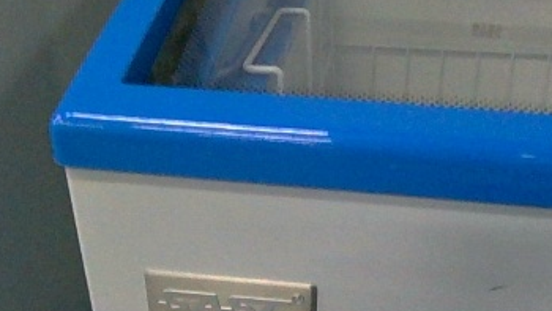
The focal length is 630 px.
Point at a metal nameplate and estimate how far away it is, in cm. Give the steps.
Position in the image: (227, 300)
Endpoints: (147, 293), (316, 308)
Span in the image = √((316 − 147)² + (308 − 293)²) = 170 px
Actual span ≈ 7.4 cm
Depth = focal length × actual span ÷ span in the image = 630 × 7.4 ÷ 170 = 27.4 cm
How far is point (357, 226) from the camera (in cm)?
24.2
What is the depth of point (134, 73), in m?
0.26
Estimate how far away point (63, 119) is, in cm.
23.2
